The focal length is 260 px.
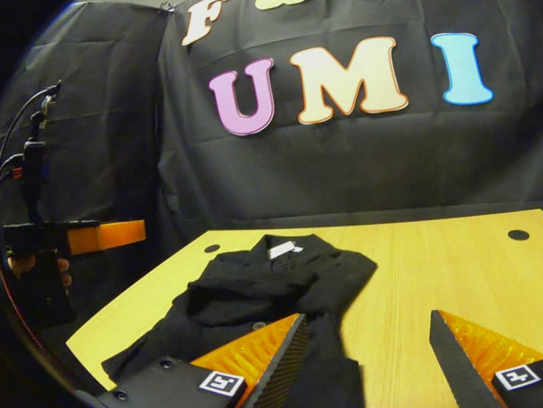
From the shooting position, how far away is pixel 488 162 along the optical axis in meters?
0.62

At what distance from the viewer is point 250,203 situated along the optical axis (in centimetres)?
106.4

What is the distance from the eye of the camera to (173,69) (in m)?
1.02

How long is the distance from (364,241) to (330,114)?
0.49 metres

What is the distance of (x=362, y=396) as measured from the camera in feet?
0.66

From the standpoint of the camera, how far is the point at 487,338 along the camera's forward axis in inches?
2.89

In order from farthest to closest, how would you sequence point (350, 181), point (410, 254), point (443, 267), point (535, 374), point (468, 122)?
point (350, 181)
point (468, 122)
point (410, 254)
point (443, 267)
point (535, 374)

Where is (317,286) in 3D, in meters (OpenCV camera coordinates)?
(0.075, 0.163, 0.441)

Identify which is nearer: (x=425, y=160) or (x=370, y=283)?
(x=370, y=283)

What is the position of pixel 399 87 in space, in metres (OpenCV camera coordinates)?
(0.358, -0.422, 0.677)

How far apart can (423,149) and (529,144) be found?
379 millimetres

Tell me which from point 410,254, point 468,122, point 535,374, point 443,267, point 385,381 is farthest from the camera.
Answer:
point 468,122

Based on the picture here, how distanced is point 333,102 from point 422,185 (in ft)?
1.40

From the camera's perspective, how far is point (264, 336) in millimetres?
118

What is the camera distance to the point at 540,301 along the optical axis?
19.7 centimetres

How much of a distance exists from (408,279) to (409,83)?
0.66m

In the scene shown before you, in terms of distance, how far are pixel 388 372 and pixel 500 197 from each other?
79.6cm

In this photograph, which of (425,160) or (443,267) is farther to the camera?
(425,160)

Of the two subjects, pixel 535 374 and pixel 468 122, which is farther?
pixel 468 122

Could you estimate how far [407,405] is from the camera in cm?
16.6

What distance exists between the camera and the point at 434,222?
56.3 cm

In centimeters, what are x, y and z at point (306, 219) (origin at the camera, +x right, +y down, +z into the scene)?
(13.2, 6.4, 98.1)

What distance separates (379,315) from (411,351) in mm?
89
